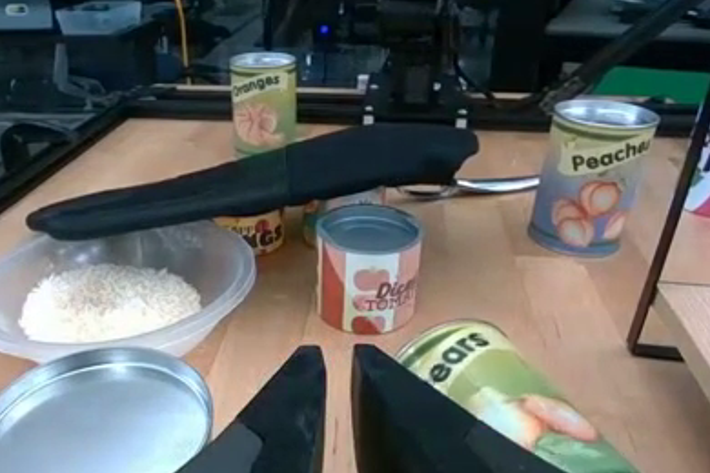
Q1. Which way could the green can at [263, 70] slide in the image and risk hitting the silver-topped can at [603, 131], right or left?
A1. Right.

Q2. Which piece, left or right, would the silver-topped can at [603, 131] land in if the picture were sliced top to bottom at a point between the silver-topped can at [603, 131] and the green can at [263, 70]?
A2. Right.

